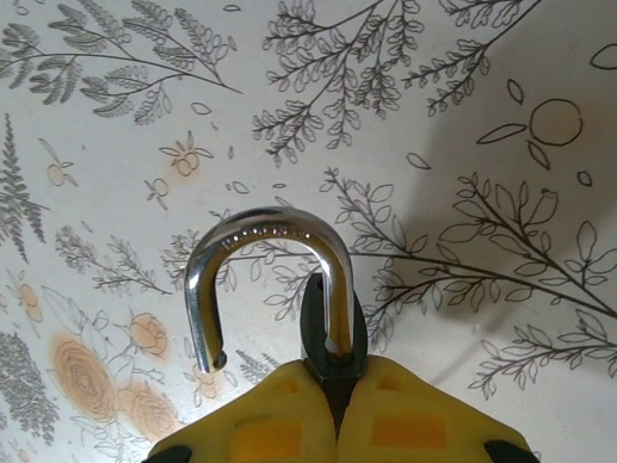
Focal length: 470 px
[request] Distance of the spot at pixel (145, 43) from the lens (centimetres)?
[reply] 12.8cm
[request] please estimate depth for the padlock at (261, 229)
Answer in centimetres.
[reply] 7.9cm
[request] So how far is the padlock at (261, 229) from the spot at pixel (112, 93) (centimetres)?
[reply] 9.1cm
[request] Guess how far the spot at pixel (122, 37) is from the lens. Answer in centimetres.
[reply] 13.2cm
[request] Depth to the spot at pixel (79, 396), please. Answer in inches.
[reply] 8.3in
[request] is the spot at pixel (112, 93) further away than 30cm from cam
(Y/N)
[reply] N
